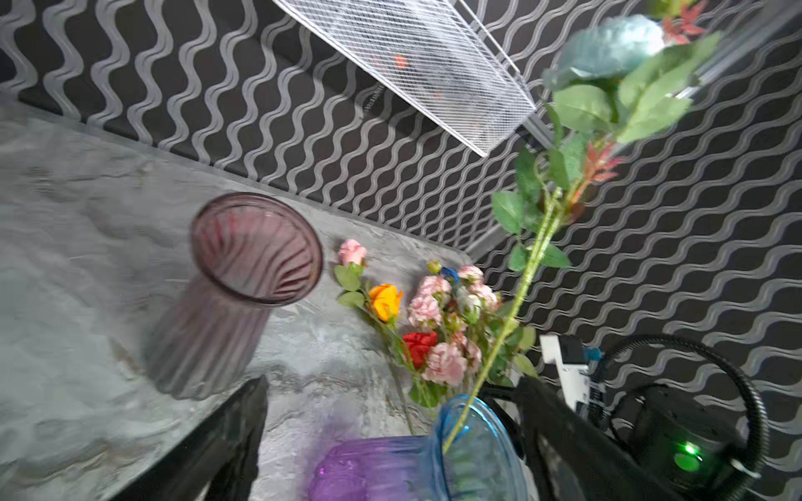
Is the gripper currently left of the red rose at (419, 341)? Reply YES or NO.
YES
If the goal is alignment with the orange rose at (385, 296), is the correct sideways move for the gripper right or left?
left
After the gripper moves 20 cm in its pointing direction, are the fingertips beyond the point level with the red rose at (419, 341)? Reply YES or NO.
NO
